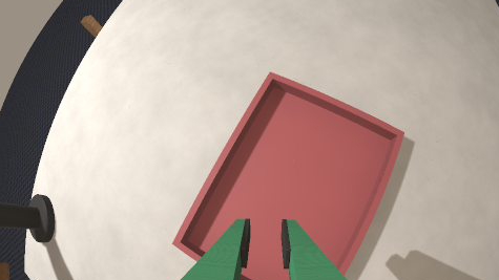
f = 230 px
Measured left/right from the fingertips, the tray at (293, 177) sits 29 mm to the right.
In the photo, the spot at (178, 251) is found to the left of the gripper.
Straight-line range from the fingertips to the spot at (196, 224): 154 mm.
Relative to my fingers, the spot at (416, 104) is on my right.
Seen from the camera, the tray lies at a depth of 245 mm.
